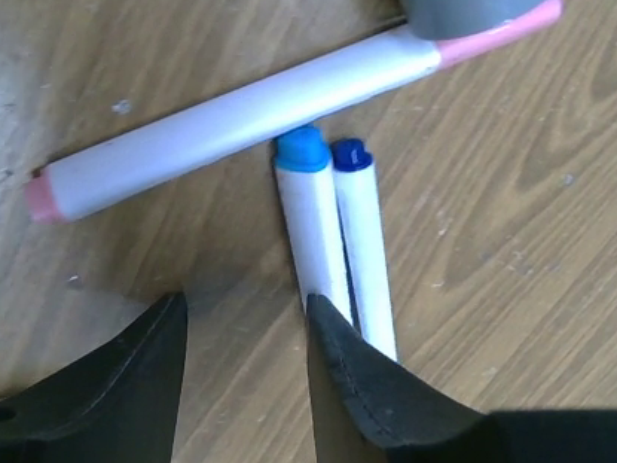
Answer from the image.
**Question:** What is the distance between the camera and the surface at (28, 259)?
**Answer:** Close to 13 centimetres.

**Question:** Can you tell if the surface at (223, 173) is closer to the camera than the surface at (577, 299)?
**Answer:** yes

**Question:** Quick one: depth of the surface at (411, 316)?
**Answer:** The surface at (411, 316) sits about 18 centimetres away.

**Question:** Of the surface at (455, 407) and the surface at (507, 405), which has the smaller depth?
**Answer:** It's the surface at (455, 407).

